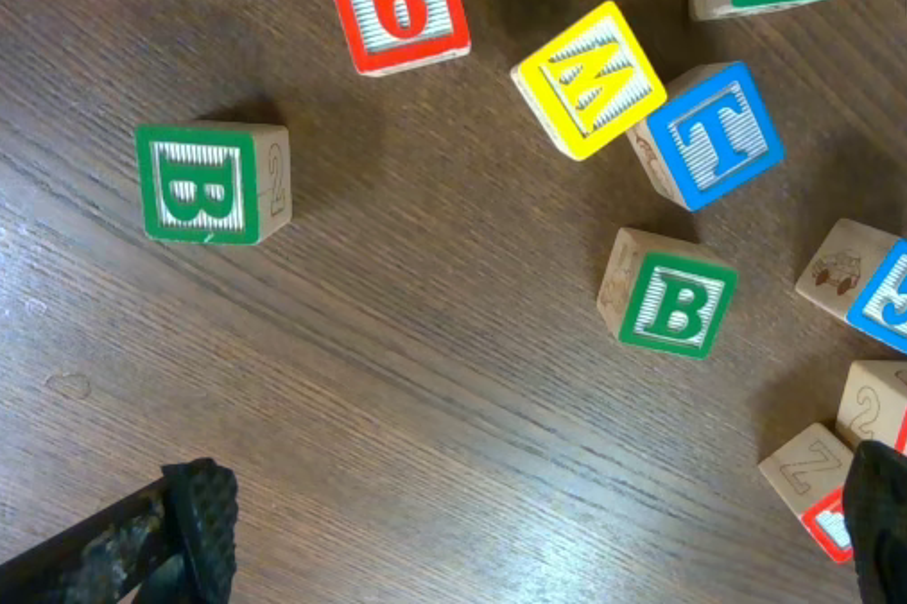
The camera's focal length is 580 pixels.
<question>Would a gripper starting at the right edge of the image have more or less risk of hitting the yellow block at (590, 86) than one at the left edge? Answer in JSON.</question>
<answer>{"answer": "more"}</answer>
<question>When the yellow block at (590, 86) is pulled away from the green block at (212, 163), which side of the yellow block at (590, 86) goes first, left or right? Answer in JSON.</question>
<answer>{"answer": "right"}</answer>
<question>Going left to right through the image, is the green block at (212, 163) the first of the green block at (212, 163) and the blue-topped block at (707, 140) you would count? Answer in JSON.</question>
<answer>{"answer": "yes"}</answer>
